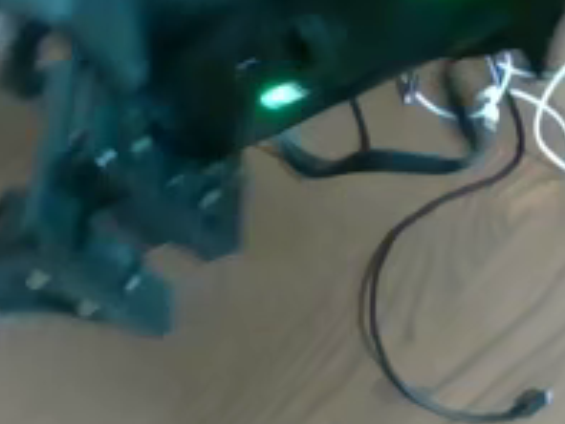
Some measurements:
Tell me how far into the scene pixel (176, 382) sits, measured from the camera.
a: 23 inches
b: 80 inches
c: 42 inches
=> a
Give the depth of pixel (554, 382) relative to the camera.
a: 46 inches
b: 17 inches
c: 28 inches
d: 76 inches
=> c
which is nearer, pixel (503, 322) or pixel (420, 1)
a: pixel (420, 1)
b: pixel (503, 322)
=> a
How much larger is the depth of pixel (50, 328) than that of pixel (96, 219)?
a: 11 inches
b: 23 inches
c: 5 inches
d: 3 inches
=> a
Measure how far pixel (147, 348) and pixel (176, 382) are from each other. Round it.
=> 1 inch
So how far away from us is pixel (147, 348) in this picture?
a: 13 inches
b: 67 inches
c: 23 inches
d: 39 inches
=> c
